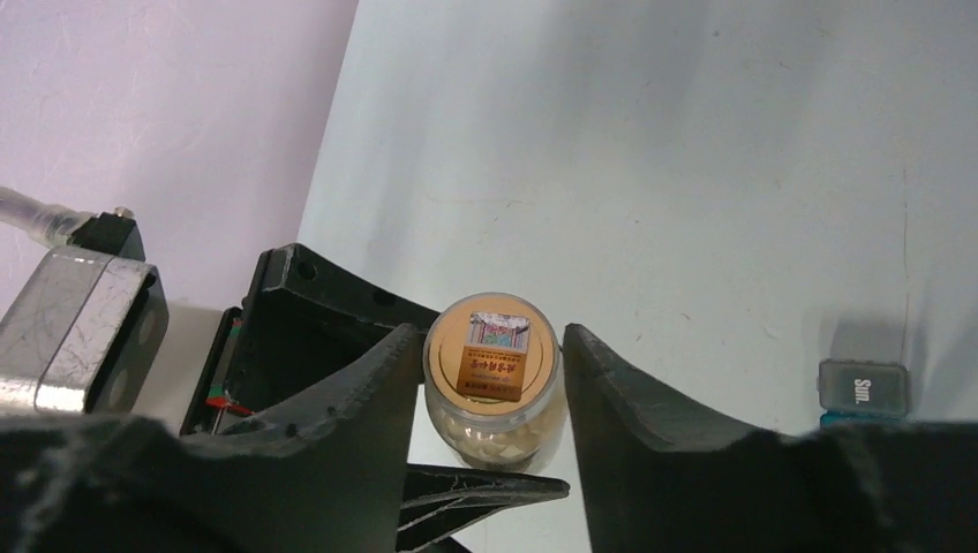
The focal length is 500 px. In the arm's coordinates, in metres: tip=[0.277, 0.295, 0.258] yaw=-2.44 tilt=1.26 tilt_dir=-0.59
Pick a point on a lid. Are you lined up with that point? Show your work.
Lid: at (493, 351)
Going straight down, the gripper lands at: (491, 335)
Error right in the picture: about 0.003 m
Error up in the picture: about -0.005 m
Picture right, in the arm's axes = (cos(yaw), sin(yaw)) = (cos(-2.44), sin(-2.44)) = (-0.764, -0.645)
Picture up, in the arm's axes = (-sin(yaw), cos(yaw)) = (0.645, -0.764)
Move = error right * picture right + error up * picture up = 0.003 * (-0.764, -0.645) + (-0.005) * (0.645, -0.764) = (-0.006, 0.002) m
Goal = tip + move = (0.277, 0.295) + (-0.006, 0.002) = (0.271, 0.297) m
Distance to move = sqrt((-0.006)^2 + 0.002^2) = 0.006 m
Lined up (within 0.02 m)? 0.006 < 0.02, so yes
